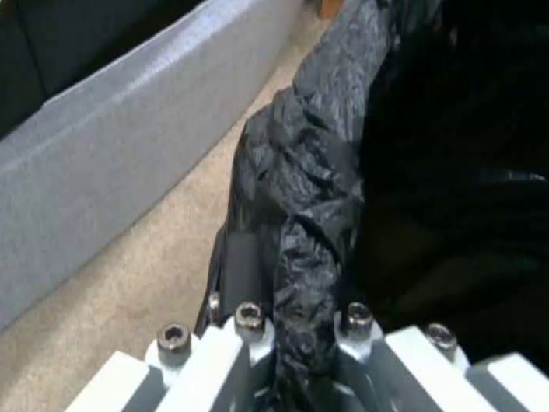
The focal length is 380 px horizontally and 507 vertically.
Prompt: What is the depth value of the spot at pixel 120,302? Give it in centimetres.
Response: About 49.9 centimetres.

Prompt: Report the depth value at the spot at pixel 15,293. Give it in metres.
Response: 0.445 metres or so.

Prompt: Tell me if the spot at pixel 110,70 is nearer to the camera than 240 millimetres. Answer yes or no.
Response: No.

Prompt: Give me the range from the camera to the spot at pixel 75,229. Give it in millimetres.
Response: Close to 479 millimetres.

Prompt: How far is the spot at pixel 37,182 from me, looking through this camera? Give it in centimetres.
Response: About 40.7 centimetres from the camera.

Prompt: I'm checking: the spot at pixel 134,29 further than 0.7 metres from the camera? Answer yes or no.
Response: No.

